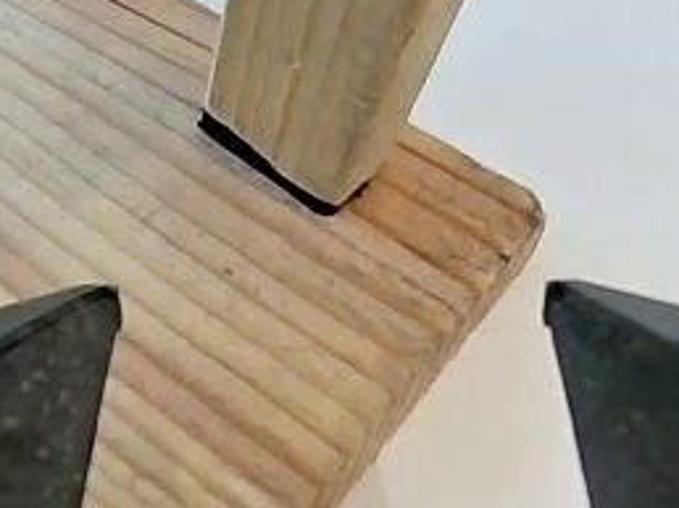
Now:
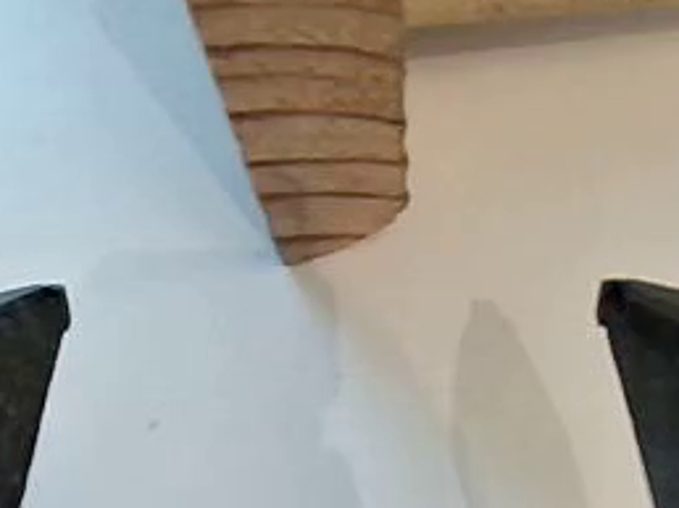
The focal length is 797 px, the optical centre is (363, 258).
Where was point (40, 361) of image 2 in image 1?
on the gripper
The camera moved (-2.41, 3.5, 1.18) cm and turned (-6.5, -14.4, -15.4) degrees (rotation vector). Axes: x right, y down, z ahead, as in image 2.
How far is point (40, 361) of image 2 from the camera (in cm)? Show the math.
Match in image 1: it moves with the camera, so can't triangulate
Depth ≈ 9.4 cm
